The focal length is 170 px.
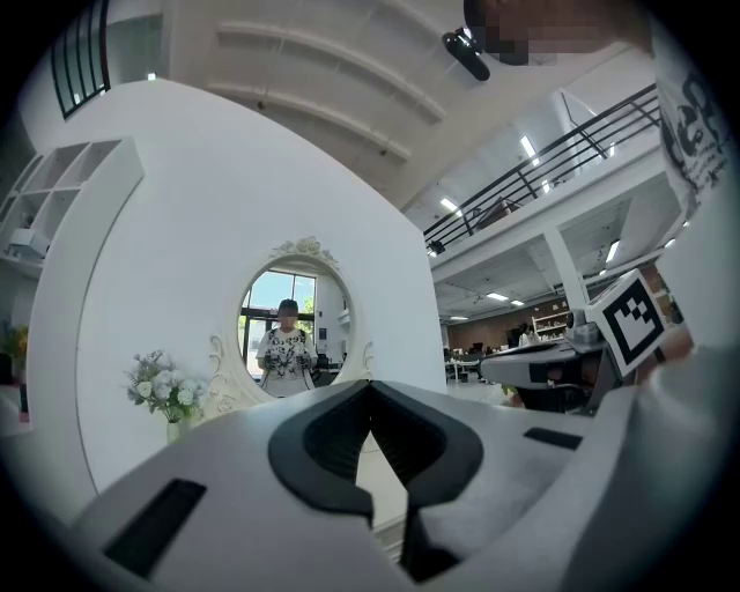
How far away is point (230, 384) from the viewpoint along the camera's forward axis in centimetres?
44.4

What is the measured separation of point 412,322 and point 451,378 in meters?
6.128

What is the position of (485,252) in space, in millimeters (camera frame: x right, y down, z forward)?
(1871, -740, 2508)

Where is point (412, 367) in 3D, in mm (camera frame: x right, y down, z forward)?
(227, 375, 895)

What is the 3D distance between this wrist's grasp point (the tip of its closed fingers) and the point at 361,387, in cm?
1.7

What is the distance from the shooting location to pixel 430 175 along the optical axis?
11.639 feet

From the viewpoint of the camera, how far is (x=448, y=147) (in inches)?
120.37

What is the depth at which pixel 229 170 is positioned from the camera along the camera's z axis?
0.610m

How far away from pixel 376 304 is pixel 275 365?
519 millimetres

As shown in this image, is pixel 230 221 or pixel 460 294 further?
pixel 460 294

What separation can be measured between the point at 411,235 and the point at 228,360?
51.13 inches

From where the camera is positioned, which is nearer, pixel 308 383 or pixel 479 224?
pixel 308 383

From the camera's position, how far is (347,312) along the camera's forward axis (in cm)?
78.3

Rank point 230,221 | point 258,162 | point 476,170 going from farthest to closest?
1. point 476,170
2. point 258,162
3. point 230,221

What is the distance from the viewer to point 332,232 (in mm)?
827

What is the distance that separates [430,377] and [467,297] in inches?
178.06

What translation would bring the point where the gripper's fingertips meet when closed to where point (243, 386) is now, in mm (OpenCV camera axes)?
(-425, 240, 356)

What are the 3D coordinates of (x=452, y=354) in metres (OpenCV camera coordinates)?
(2.924, 2.008, 5.712)

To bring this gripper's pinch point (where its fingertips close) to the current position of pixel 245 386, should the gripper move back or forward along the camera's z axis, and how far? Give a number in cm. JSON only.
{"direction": "forward", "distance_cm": 36.0}

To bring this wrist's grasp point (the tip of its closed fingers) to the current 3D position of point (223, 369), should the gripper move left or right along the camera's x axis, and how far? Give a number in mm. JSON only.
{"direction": "left", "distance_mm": 483}

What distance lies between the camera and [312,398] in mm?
84

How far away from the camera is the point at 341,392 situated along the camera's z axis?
0.305 feet

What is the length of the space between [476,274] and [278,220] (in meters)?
3.779

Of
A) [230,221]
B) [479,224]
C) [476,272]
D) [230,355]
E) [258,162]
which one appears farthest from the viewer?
[476,272]

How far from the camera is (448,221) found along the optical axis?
3.567 metres

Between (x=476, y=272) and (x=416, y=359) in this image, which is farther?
(x=476, y=272)

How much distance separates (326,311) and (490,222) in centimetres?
328.1
